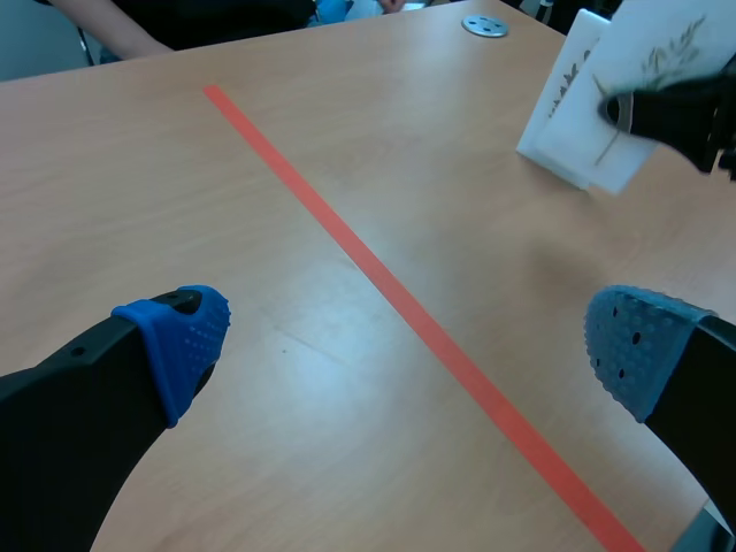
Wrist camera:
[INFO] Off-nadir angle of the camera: 40 deg
